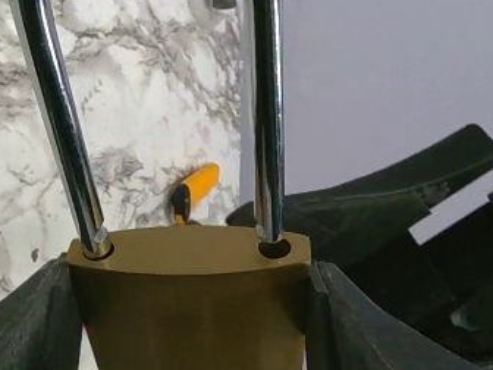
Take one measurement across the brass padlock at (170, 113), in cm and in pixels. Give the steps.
Real size ≈ 4.4 cm
Opposite edges: (49, 128), (281, 101)
Size in the image = √((281 − 49)² + (128 − 101)²) = 234 px
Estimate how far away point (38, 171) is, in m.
0.396
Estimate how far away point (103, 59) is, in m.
0.470
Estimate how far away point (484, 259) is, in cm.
24.1
